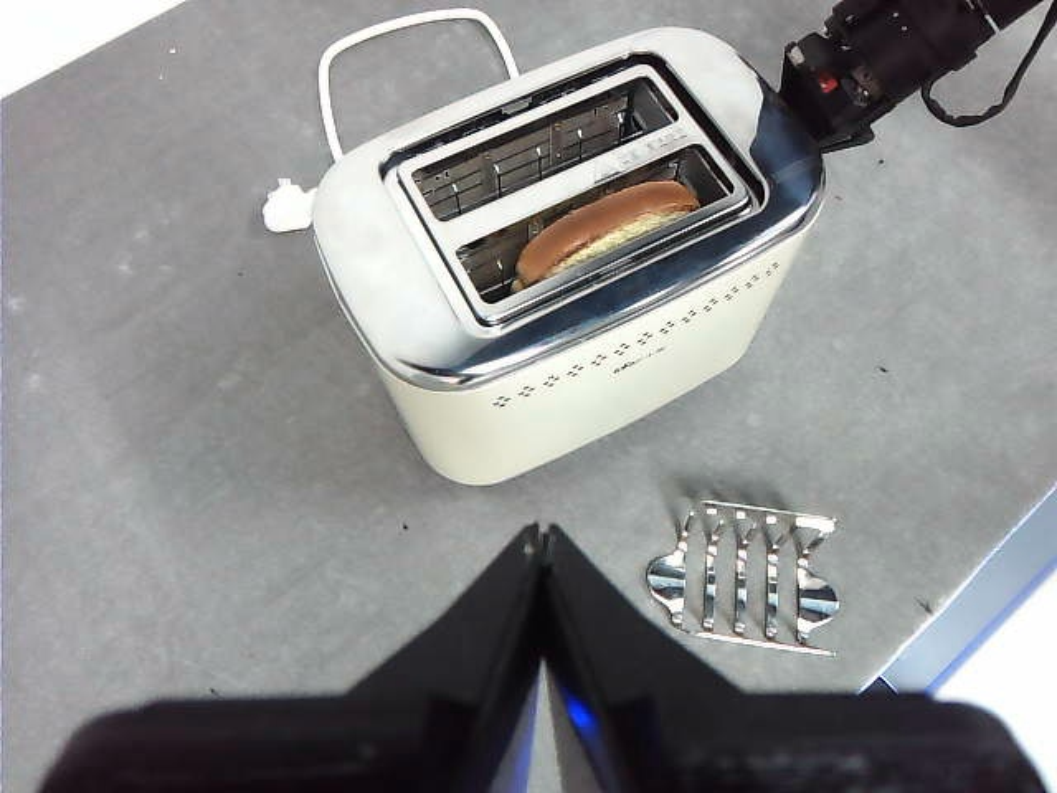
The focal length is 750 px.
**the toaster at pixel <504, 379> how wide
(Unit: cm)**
25.0

